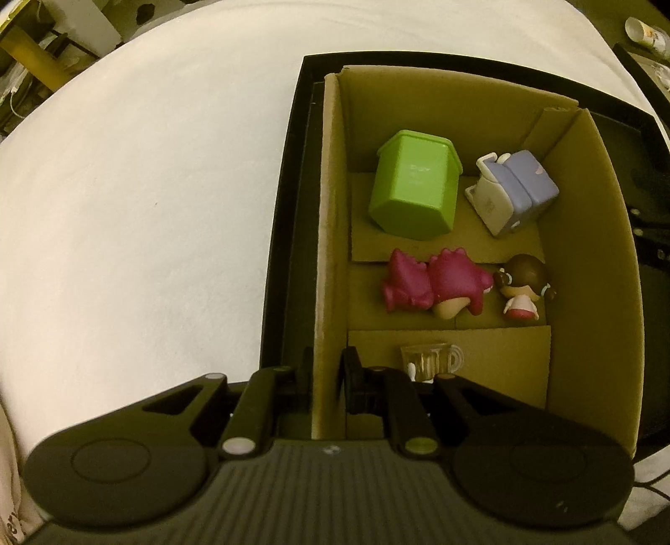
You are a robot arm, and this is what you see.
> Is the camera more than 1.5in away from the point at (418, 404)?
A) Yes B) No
A
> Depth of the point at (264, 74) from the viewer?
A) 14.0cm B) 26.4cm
B
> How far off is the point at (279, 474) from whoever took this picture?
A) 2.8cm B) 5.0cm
B
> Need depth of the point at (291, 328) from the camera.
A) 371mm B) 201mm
B
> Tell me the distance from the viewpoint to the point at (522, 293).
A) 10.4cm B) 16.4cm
B
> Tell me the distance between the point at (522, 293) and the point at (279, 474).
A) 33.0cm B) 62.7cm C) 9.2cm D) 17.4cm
D
